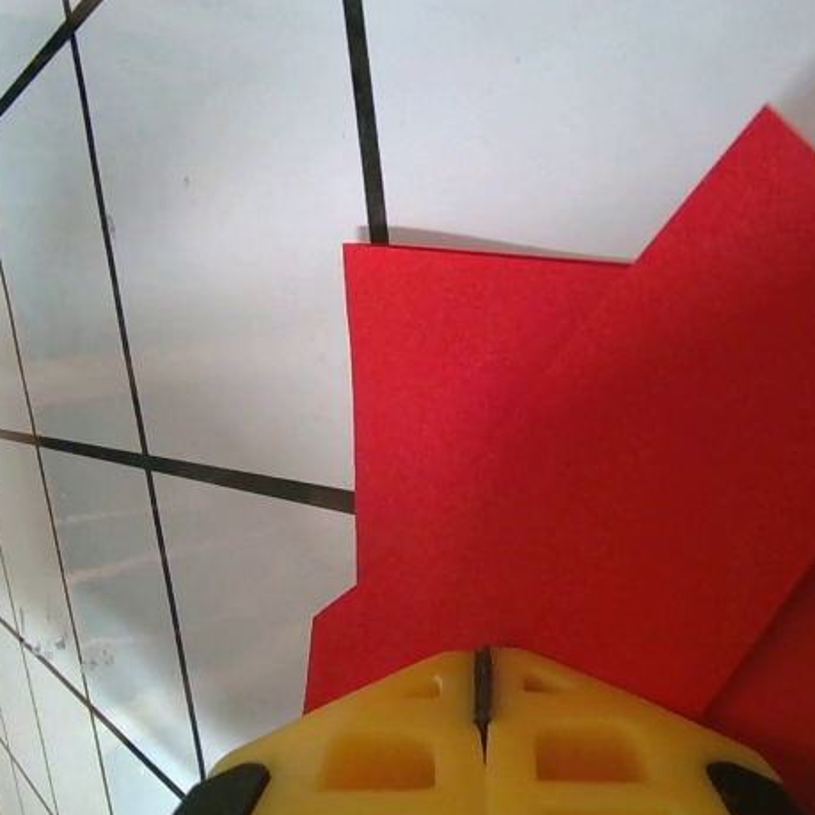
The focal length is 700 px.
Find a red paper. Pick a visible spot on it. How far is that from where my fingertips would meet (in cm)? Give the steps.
Where the fingertips would meet: at (485, 689), depth ≈ 9.3 cm
Red paper: at (638, 519), depth ≈ 7.3 cm
Ahead = object depth - fingertip depth = 7.3 - 9.3 = -2.0 cm
Right of the fingertips ≈ 1.6 cm
Down from the fingertips ≈ -2.5 cm
Total distance = sqrt(ahead^2 + right^2 + down^2) = sqrt((-2.0)^2 + 1.6^2 + (-2.5)^2) = 3.6 cm
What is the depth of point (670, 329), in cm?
6.6
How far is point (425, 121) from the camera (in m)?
0.09
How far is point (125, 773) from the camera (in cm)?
24.0
